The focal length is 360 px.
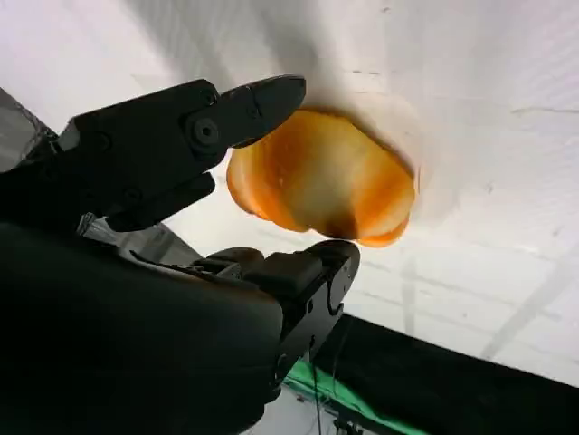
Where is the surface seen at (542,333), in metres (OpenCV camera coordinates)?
(0.203, 0.090, 0.282)

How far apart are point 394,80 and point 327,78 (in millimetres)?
29

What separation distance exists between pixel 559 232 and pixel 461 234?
48 millimetres

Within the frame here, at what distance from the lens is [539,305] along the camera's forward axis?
0.246 meters

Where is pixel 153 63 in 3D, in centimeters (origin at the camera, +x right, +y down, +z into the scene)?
(-7.9, -9.1, 20.4)

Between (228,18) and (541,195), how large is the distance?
158 millimetres

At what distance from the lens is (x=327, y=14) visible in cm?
12.9

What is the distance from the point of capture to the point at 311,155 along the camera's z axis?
0.157 m

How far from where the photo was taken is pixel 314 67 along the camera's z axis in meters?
0.152

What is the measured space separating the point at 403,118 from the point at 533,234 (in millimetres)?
97

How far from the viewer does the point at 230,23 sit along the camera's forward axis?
0.153 metres

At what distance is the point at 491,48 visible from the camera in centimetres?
11.3

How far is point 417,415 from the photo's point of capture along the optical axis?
0.678m

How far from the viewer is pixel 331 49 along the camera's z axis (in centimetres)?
14.0

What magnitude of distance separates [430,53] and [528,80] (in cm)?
3.3

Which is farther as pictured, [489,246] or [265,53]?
[489,246]

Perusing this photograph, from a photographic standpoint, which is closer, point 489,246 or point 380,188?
point 380,188

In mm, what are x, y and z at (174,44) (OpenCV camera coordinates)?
(-60, -91, 182)

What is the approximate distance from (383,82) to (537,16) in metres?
0.054

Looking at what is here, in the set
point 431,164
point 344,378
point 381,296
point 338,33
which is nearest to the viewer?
point 338,33

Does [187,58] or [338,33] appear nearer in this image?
[338,33]

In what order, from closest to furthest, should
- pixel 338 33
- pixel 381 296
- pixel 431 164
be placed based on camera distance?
pixel 338 33 < pixel 431 164 < pixel 381 296

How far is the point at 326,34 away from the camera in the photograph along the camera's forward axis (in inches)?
5.37
